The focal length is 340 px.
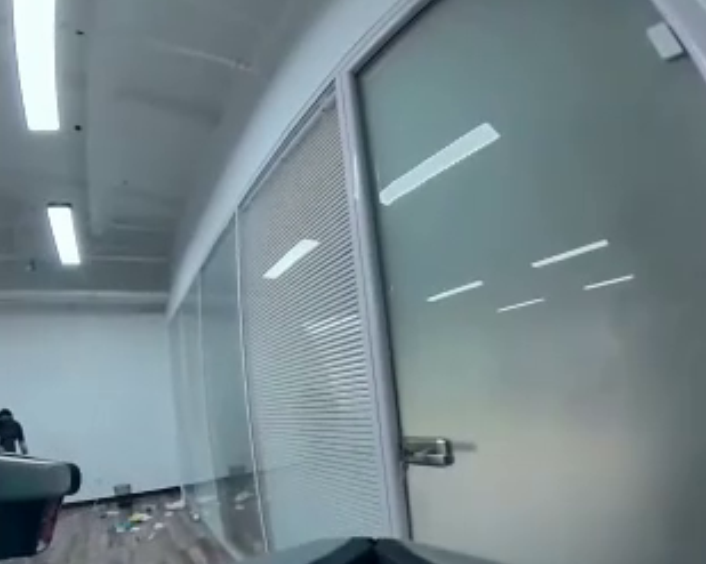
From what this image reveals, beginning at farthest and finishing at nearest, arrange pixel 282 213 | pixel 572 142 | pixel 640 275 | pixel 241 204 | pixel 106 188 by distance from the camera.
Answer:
pixel 106 188 → pixel 241 204 → pixel 282 213 → pixel 572 142 → pixel 640 275

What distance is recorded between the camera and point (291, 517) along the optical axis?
1283mm

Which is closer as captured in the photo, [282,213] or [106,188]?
[282,213]

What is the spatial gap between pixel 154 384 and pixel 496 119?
488.2 cm

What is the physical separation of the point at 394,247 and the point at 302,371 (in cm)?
60.8

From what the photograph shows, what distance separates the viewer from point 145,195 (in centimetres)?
355.6

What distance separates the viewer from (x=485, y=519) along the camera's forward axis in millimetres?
587

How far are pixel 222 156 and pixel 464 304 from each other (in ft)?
7.459

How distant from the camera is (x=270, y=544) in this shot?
4.773ft

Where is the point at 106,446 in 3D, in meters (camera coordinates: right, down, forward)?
(-3.217, 1.924, 3.594)

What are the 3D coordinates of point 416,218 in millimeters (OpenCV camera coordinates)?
(160, -165, 884)

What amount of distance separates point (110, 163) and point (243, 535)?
11.272ft

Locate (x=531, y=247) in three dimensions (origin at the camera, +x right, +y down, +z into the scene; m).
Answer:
(0.332, -0.075, 0.614)

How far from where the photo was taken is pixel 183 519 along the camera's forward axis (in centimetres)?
281.3

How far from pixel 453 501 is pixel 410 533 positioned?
0.210 metres

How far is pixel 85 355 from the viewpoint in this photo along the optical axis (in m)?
3.852

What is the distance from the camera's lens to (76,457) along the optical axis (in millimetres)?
3342

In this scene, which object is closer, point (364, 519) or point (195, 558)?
point (364, 519)

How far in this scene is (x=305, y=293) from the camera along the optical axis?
1287mm

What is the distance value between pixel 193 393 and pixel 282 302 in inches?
82.07

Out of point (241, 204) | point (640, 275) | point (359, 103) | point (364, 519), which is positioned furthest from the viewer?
point (241, 204)

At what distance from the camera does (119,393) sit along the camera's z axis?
3.925 metres
